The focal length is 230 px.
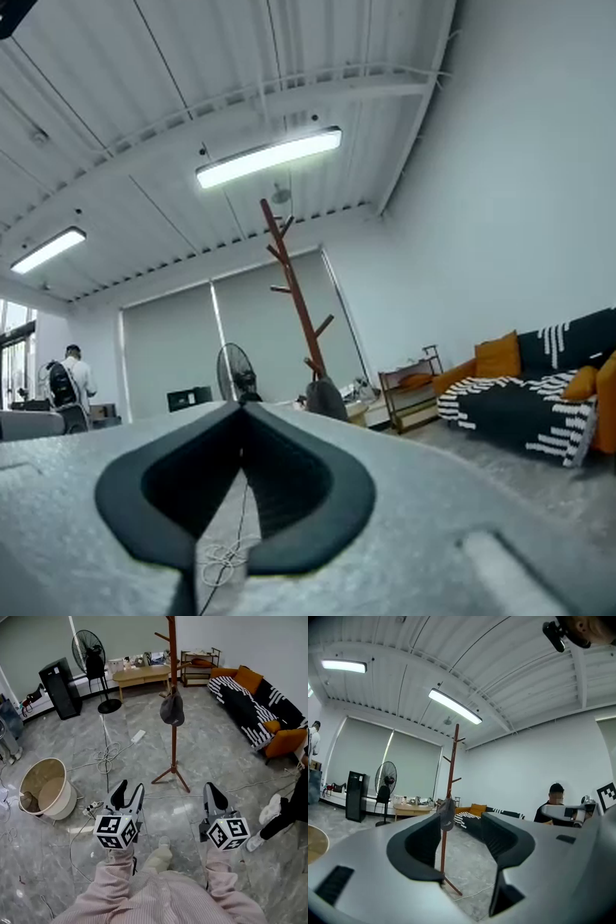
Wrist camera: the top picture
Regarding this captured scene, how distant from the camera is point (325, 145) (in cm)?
154.6

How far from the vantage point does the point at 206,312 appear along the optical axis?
3.037m

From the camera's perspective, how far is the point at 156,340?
2.885m

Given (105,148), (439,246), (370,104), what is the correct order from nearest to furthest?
(105,148) → (370,104) → (439,246)

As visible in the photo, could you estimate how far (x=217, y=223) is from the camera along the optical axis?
250.6 centimetres

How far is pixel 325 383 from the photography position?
0.637 m

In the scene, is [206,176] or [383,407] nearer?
[206,176]

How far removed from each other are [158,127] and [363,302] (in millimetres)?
2813

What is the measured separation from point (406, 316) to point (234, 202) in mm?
2476

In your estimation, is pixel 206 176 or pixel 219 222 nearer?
pixel 206 176

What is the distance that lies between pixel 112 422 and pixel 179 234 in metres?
2.749

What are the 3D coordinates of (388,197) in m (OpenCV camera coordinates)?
(1.138, -1.440, 2.927)

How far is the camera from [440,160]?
6.209ft

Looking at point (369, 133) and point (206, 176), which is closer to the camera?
point (206, 176)

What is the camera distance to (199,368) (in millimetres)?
2844

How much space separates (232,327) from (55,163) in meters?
2.704

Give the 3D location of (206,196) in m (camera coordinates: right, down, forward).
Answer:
(-0.996, -1.158, 2.034)

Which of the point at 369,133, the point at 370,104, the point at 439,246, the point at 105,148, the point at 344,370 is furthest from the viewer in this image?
the point at 344,370

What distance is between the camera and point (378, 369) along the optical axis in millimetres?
2796

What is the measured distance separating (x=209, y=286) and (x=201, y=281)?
15.7 cm

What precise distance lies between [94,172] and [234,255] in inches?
79.98

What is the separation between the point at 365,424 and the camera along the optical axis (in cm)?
213.3

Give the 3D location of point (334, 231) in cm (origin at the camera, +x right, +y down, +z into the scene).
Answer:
(39.5, -106.2, 316.7)
